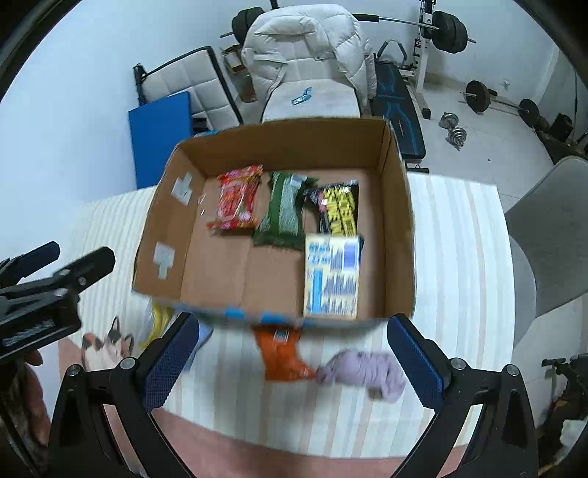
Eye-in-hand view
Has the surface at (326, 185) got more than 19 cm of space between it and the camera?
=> yep
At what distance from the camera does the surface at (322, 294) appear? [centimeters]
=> Close to 24.4 cm.
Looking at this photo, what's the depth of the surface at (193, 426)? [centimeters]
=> 26.9 cm from the camera.
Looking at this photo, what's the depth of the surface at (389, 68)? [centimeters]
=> The depth is 111.6 cm.
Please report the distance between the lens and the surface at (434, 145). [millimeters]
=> The camera is 1096 mm from the surface at (434, 145).
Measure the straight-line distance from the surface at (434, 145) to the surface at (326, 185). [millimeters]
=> Close to 1266 mm.
